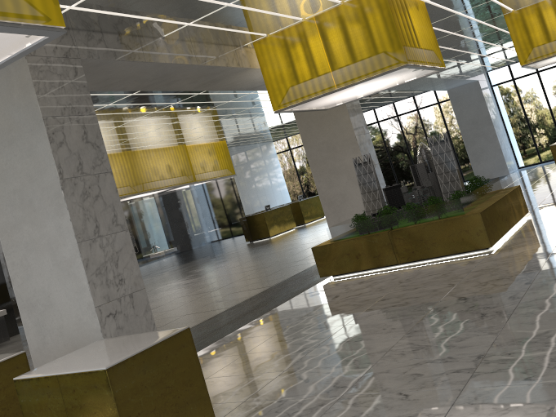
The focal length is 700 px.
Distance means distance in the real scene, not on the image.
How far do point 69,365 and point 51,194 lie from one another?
4028mm

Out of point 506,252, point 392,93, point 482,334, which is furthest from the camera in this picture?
point 392,93

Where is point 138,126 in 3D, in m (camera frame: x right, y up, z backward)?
(-4.81, 2.91, -24.65)

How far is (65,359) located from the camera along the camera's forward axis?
730cm

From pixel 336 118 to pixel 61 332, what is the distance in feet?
46.3

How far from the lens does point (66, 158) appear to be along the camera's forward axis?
1039cm

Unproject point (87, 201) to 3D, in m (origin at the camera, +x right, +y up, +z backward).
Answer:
(-2.88, 0.09, -10.60)

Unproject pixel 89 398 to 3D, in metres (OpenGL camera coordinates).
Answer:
(-1.73, -1.81, -6.44)

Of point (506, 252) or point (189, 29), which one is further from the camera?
point (506, 252)

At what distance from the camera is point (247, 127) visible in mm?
36490

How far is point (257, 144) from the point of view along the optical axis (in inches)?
1929

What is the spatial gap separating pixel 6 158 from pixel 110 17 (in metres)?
3.02

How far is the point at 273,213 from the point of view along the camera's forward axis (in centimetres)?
4153

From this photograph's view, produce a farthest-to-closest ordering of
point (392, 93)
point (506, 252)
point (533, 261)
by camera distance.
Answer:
point (392, 93) → point (506, 252) → point (533, 261)

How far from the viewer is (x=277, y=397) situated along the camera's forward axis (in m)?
8.59

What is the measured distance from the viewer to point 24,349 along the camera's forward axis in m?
17.9

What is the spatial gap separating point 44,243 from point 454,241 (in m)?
9.26

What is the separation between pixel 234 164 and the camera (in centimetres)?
4530

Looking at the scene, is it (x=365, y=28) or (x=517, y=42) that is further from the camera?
(x=517, y=42)

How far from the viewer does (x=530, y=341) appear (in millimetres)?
8876

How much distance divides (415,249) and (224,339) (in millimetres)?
5570

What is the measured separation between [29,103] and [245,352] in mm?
5201

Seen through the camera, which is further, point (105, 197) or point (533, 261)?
point (533, 261)
